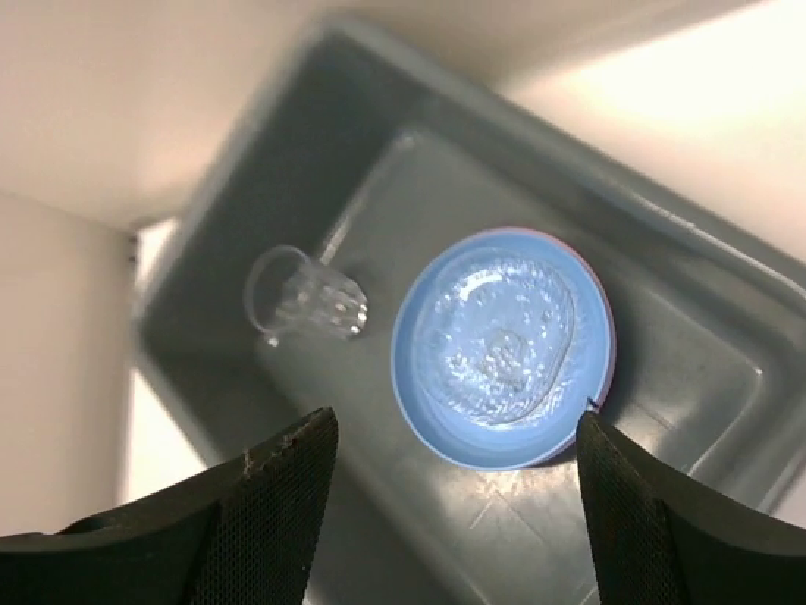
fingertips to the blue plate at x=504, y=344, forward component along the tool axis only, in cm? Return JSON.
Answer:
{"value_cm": 23.7}
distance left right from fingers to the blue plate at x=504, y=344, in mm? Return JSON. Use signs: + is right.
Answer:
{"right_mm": 27}
